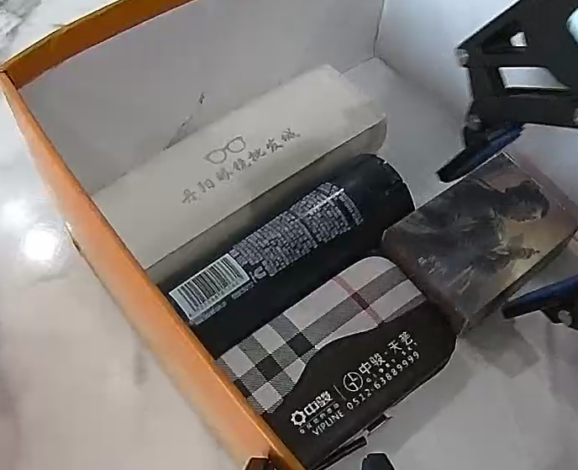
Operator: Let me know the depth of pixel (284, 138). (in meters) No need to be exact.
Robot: I'd say 0.28 meters.
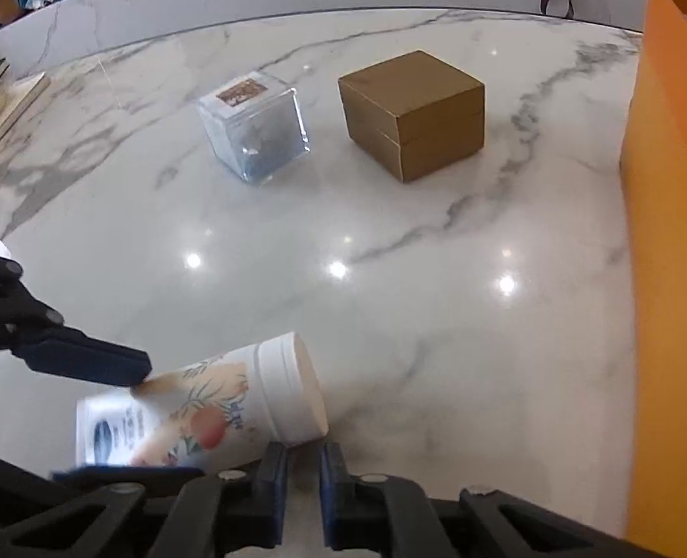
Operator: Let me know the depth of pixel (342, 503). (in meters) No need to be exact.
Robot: I'd say 0.09 meters.
